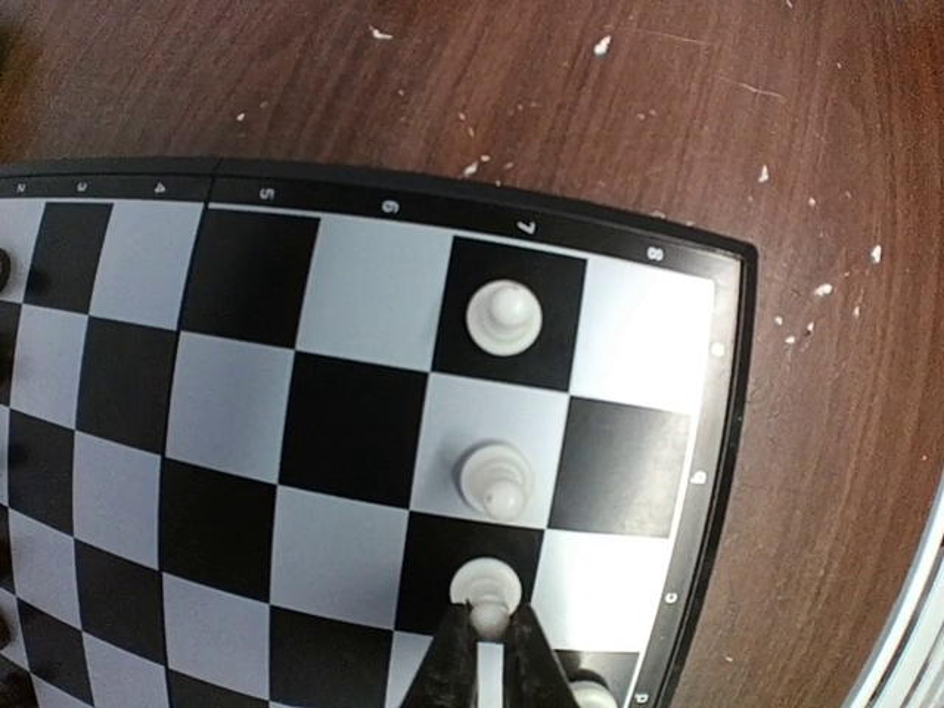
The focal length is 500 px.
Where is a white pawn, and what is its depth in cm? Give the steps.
Pixel: (503, 316)
Edge pixels: (466, 318), (542, 318)
Span in pixels = 542 - 466 = 76 px
True span: about 1.6 cm
Distance = focal length * true span / span in pixels = 500 * 1.6 / 76 = 10.5 cm
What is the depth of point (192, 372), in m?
0.106
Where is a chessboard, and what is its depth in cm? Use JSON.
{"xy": [251, 391], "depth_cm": 10.6}
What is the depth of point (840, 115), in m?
0.134
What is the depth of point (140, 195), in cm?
10.6
